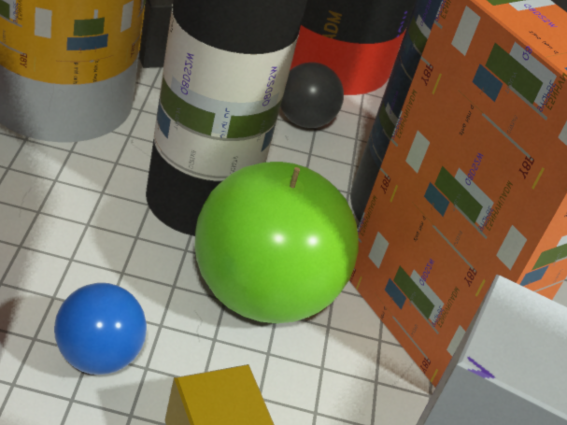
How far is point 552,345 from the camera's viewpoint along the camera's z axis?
0.234 meters

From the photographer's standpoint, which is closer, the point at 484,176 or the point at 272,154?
the point at 484,176

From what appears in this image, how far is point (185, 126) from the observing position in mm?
435

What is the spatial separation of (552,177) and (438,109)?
6.3 cm

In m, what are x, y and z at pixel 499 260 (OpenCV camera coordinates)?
(0.089, 0.020, 0.381)

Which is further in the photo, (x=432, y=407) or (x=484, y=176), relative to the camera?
(x=484, y=176)

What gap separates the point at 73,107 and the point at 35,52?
0.129ft

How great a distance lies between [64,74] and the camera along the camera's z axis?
0.479 metres

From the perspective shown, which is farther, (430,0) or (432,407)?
(430,0)

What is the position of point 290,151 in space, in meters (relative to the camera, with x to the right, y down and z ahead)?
(0.004, -0.036, 0.547)

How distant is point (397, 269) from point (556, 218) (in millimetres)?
103

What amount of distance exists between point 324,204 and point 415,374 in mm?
97

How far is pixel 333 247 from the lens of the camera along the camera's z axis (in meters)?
0.407

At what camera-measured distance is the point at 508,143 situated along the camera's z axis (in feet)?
1.186

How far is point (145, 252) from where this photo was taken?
1.517 ft

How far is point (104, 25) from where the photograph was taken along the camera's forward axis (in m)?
0.469

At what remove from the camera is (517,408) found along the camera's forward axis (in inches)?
8.77
